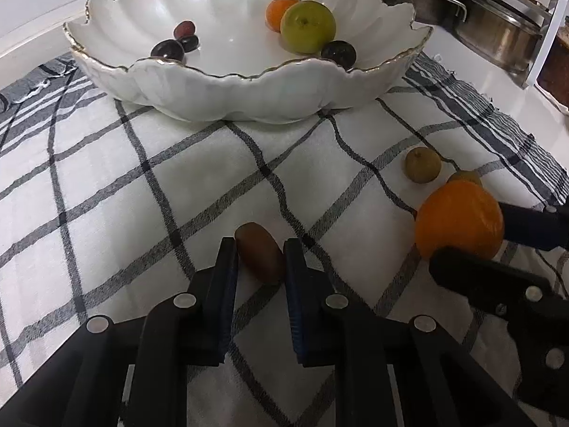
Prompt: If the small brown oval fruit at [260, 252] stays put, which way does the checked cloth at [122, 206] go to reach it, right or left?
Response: right

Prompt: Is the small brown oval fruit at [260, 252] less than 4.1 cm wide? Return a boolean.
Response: true

